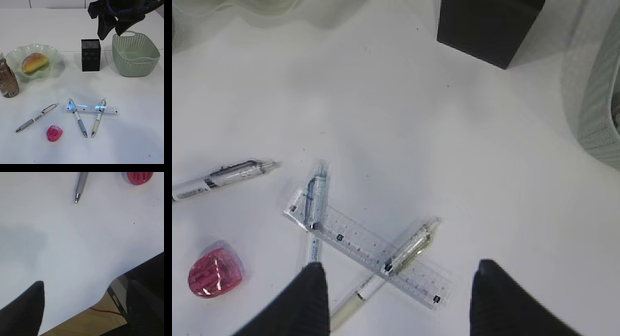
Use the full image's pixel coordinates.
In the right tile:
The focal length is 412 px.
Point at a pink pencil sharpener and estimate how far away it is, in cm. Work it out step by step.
Location: (215, 274)
Opposite edges: (200, 258), (231, 290)
Size in the image = √((231 - 200)² + (290 - 258)²) = 45 px
Physical size ≈ 3.9 cm
Depth = focal length × physical size / size in the image = 412 × 3.9 / 45 = 35.7 cm
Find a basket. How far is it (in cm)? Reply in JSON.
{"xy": [597, 93], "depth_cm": 31.6}
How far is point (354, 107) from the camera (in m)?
0.39
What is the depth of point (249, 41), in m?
0.40
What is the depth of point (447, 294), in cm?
36.9
